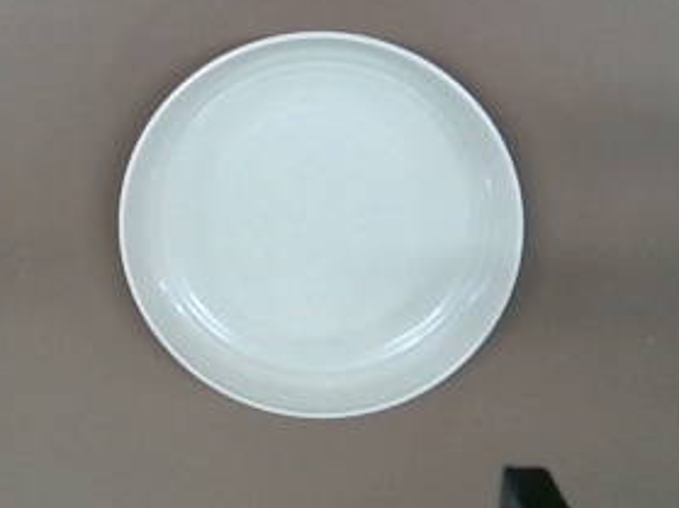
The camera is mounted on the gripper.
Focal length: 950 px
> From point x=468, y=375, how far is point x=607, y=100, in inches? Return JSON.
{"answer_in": 6.4}
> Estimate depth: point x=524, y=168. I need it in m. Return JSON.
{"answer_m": 0.479}
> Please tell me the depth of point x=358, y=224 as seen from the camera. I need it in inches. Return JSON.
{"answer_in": 19.1}
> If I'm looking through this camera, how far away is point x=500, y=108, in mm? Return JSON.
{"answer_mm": 469}
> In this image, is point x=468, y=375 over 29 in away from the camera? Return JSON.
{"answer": false}
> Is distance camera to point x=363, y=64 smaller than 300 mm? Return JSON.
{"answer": false}
